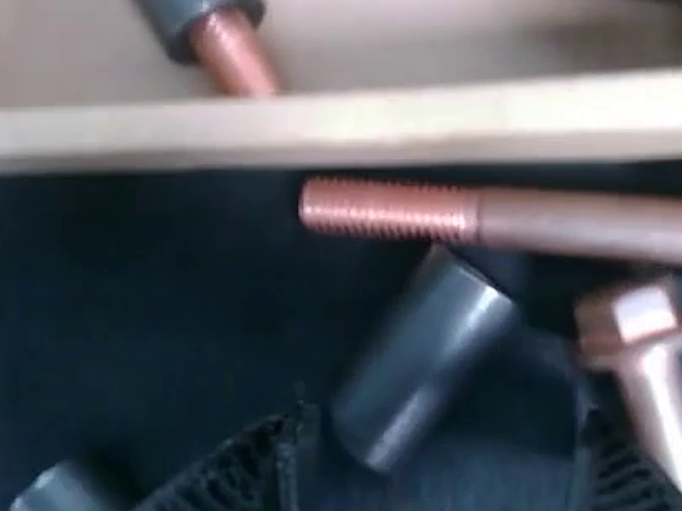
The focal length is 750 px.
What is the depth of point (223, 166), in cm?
13.1
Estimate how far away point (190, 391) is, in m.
0.14
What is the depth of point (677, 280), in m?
0.12
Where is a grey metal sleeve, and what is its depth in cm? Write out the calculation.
Pixel: (453, 315)
Edge pixels: (345, 448), (481, 276)
Span in the image = sqrt((481 - 345)**2 + (448 - 276)**2) = 219 px
Real span ~ 3.7 cm
Depth = focal length * real span / span in the image = 750 * 3.7 / 219 = 12.7 cm
